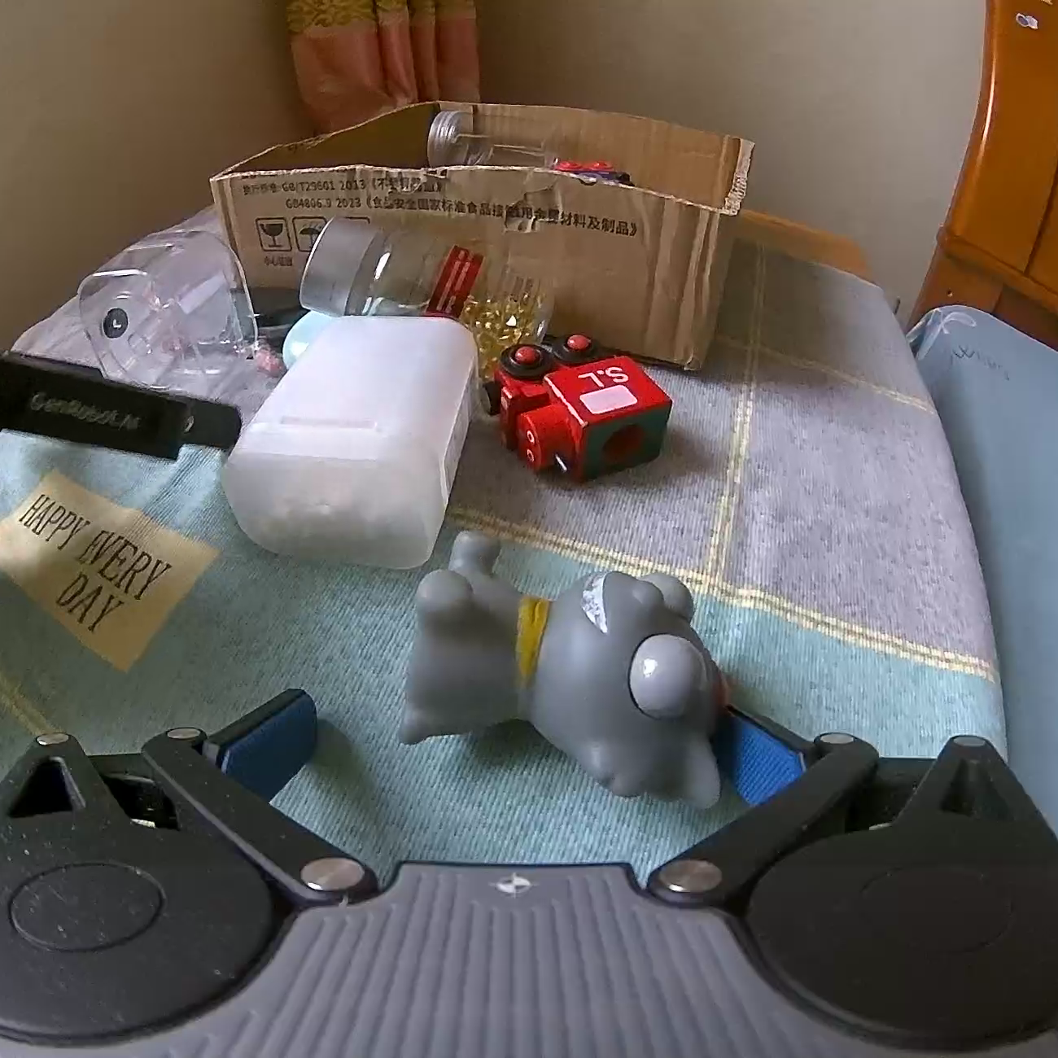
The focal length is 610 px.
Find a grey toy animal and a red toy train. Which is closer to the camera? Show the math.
Grey toy animal: pixel (608, 666), depth ≈ 11.3 cm
Red toy train: pixel (576, 405), depth ≈ 19.5 cm
Depths: 11.3 < 19.5
Closer to the camera: grey toy animal
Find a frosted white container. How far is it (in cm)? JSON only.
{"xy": [341, 468], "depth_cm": 15.8}
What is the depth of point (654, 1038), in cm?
3.5
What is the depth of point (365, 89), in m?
0.585
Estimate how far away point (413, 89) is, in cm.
58.5
